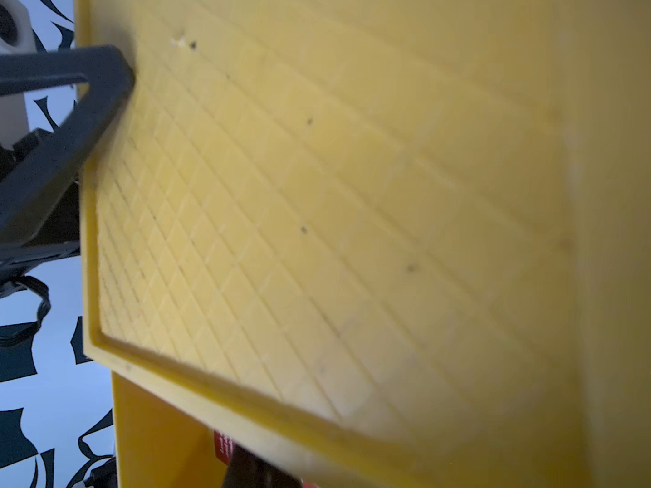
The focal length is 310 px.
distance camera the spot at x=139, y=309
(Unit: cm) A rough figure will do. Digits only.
9
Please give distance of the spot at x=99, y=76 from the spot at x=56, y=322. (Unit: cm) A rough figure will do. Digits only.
63
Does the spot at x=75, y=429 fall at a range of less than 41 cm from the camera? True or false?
false
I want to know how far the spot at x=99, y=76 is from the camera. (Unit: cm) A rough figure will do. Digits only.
9
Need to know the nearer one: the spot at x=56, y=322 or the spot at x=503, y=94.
spot at x=503, y=94
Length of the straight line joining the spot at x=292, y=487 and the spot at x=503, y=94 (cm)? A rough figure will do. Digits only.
7
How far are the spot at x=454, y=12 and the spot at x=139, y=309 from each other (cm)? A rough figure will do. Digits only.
10
